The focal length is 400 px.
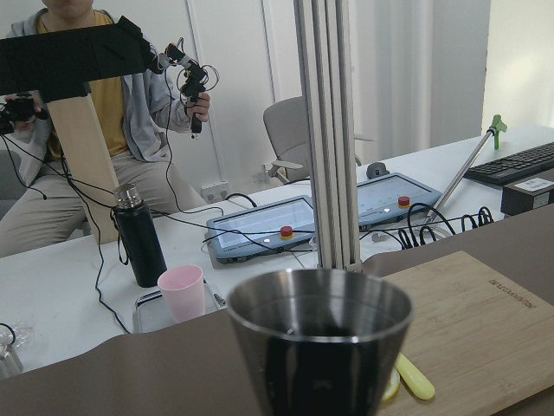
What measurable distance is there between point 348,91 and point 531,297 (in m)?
0.360

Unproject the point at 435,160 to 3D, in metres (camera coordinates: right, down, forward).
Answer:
(0.535, -0.167, 1.360)

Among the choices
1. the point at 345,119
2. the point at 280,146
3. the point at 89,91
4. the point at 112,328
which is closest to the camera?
the point at 345,119

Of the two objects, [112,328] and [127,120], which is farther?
[127,120]

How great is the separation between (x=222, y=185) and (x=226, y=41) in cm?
86.4

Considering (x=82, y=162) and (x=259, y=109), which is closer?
(x=82, y=162)

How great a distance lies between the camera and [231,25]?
2302mm

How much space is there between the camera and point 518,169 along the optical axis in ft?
3.746

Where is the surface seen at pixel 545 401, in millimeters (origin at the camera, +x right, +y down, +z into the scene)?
(273, 195, 406)

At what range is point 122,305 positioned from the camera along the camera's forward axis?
84.7cm

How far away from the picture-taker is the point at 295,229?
0.979m

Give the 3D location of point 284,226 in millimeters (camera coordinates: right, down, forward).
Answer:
(16, 39, 960)

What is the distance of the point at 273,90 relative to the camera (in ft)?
8.245

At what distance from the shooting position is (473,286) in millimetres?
561

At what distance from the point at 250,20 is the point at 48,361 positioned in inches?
83.79

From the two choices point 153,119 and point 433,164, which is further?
point 153,119

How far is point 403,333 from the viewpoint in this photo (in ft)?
0.793

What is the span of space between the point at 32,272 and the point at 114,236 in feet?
0.713

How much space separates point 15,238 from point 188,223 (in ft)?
1.772

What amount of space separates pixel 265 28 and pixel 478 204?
180.0 cm

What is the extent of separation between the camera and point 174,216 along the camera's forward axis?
1240 millimetres

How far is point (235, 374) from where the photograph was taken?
0.496 m

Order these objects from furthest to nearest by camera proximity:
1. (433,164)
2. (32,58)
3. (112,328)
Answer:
(433,164) > (32,58) > (112,328)
